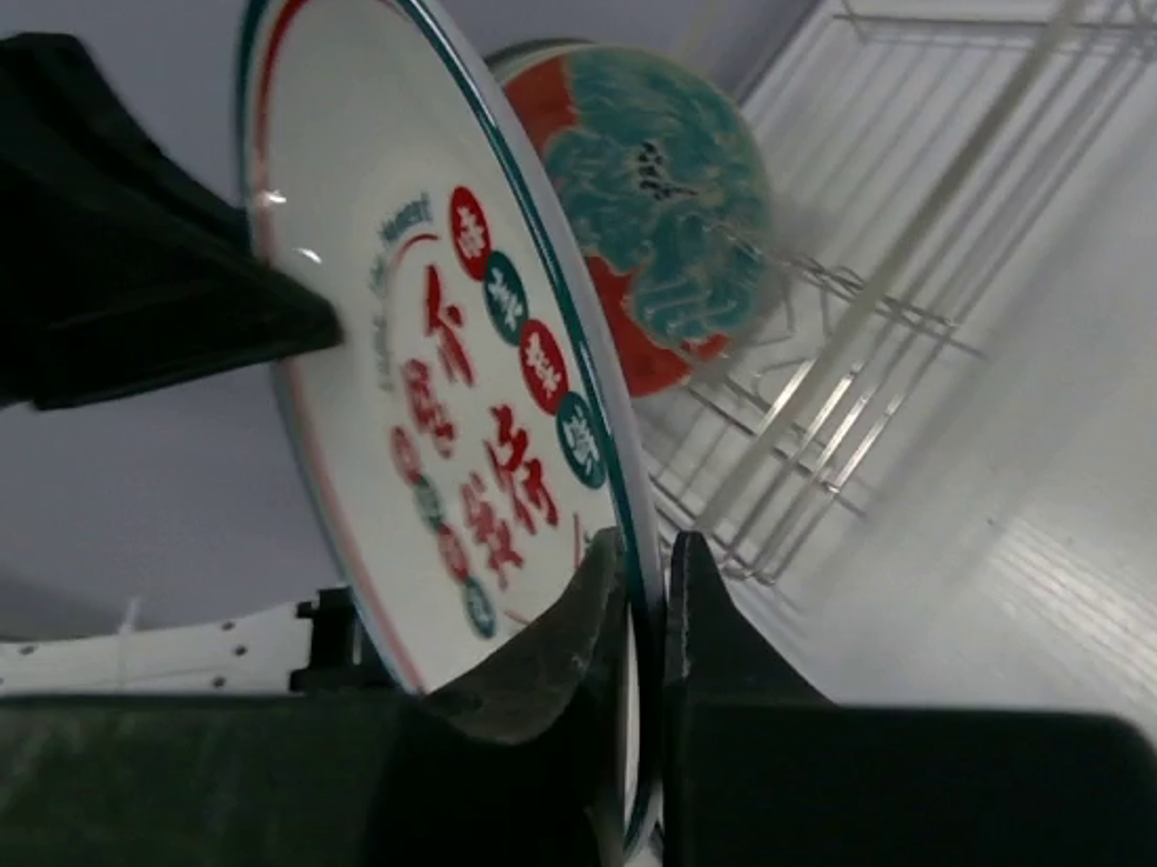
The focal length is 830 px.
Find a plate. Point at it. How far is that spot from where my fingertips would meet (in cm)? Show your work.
Where the fingertips would meet: at (647, 562), depth ≈ 14.9 cm
Plate: at (653, 156), depth ≈ 50.1 cm
Ahead = object depth - fingertip depth = 50.1 - 14.9 = 35.2 cm
Right of the fingertips ≈ -1.0 cm
Down from the fingertips ≈ -20.2 cm
Straight-line distance = √(ahead² + right² + down²) = √(35.2² + (-1.0)² + (-20.2)²) = 40.6 cm
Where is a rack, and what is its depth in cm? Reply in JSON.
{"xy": [928, 112], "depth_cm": 53.9}
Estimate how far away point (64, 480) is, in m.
0.66
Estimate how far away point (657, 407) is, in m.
0.59
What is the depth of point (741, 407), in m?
0.54
